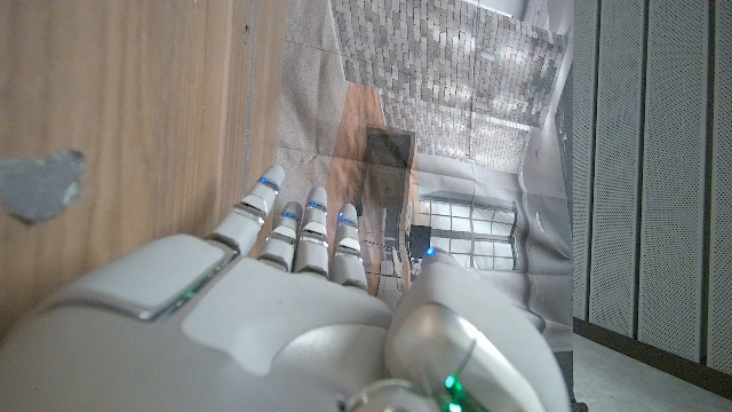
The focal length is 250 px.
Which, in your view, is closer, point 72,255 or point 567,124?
point 72,255

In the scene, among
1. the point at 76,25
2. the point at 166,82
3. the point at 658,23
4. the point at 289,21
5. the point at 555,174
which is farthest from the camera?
the point at 658,23

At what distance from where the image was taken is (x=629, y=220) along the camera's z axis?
3.910ft

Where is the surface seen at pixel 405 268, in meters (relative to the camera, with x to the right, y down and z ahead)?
(0.103, 0.120, 0.588)

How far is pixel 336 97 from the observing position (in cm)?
57.8

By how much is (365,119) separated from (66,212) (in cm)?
56.4

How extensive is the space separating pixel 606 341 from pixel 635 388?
39.5 centimetres

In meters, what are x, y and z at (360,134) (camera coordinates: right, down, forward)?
(-0.001, -0.167, 0.588)

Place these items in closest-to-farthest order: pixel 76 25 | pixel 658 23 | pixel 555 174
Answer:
1. pixel 76 25
2. pixel 555 174
3. pixel 658 23

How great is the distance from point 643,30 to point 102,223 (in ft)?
6.34

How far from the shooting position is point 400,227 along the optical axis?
615mm

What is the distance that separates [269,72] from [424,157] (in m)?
0.39

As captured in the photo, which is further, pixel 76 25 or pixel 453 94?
pixel 453 94

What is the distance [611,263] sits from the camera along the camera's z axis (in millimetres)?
1251

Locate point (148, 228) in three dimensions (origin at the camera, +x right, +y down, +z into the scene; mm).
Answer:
(-91, 6, 109)

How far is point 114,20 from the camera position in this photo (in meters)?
0.08

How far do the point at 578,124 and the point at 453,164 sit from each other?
1.31 meters

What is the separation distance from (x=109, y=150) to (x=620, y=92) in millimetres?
1869

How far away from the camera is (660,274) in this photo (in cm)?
108.3

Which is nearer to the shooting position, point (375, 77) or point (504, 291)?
point (375, 77)

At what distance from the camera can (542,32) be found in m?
0.74

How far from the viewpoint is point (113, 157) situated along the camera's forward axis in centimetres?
8.7

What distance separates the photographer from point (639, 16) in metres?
1.19
